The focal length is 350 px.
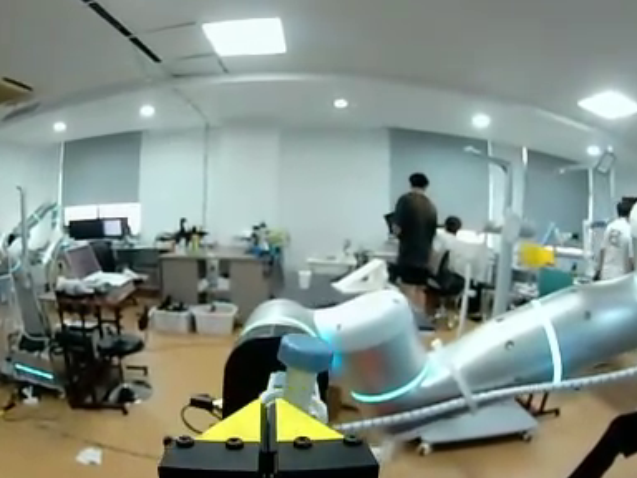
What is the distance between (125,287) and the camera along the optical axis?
72.67 inches

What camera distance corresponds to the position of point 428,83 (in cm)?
328.3

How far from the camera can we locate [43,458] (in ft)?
3.521

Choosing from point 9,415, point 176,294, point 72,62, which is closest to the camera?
point 9,415

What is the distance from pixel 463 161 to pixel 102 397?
542.1cm

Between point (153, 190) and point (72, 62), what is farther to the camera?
point (153, 190)

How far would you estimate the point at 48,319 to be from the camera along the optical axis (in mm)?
2161

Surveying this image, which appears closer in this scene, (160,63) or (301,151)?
(160,63)

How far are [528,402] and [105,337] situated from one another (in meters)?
2.850

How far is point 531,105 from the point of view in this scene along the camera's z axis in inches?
131.41

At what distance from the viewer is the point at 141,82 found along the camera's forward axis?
3053 millimetres

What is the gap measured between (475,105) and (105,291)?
397.0 centimetres

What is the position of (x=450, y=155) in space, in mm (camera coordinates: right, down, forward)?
(2053, -1308, 5088)

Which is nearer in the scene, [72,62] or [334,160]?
[72,62]

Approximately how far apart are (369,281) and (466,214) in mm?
3747

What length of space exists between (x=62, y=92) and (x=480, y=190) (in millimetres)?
5808

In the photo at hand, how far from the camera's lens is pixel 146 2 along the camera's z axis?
172.7cm

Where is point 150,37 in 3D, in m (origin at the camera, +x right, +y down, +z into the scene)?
(-1.241, -1.644, 2.224)

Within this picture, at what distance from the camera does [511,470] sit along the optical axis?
133.5cm

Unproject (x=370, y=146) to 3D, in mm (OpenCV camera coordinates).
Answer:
(779, -1337, 4984)

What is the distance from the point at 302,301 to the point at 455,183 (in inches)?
166.12

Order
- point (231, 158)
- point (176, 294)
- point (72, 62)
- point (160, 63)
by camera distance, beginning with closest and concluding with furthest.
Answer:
1. point (72, 62)
2. point (160, 63)
3. point (176, 294)
4. point (231, 158)

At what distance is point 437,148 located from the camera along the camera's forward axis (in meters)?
5.068
